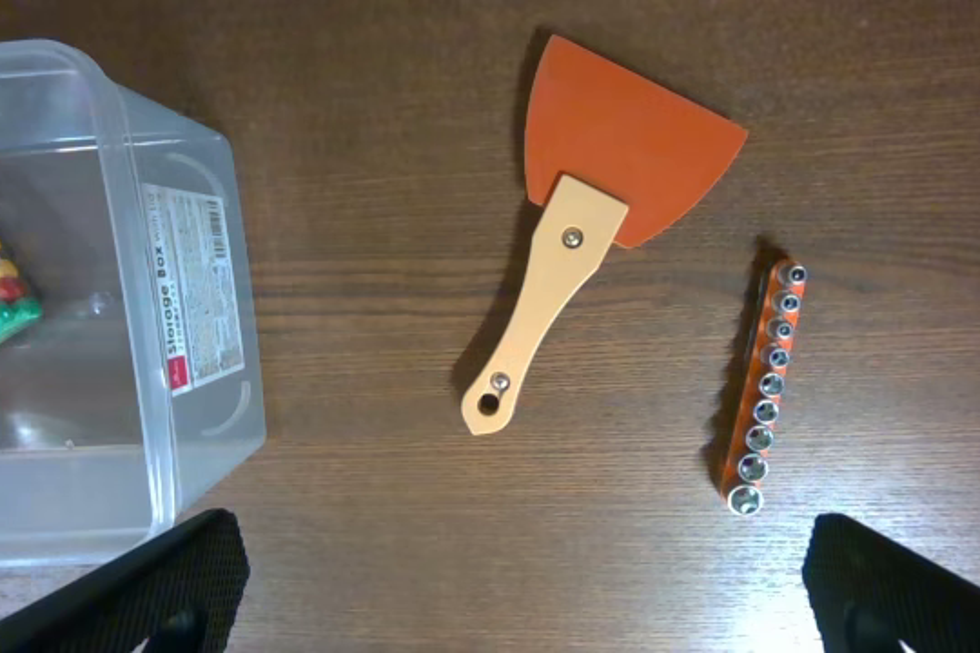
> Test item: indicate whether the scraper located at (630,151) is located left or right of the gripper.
Should be right.
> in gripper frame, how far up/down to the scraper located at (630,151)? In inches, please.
The gripper should go 1.3in up.
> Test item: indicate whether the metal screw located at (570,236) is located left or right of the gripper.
Should be right.
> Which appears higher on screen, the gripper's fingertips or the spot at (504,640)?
The gripper's fingertips are higher in the image.
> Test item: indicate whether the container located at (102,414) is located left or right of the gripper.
Should be left.
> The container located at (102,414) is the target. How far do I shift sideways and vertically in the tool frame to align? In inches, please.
You'd move 9.0in to the left and 4.1in down.
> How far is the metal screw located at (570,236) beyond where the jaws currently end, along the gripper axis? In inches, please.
Approx. 7.7in.
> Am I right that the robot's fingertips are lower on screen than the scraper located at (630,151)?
Yes.
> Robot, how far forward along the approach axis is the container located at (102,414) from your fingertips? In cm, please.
19.6cm in the pointing direction.
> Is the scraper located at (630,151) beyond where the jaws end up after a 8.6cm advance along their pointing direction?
yes
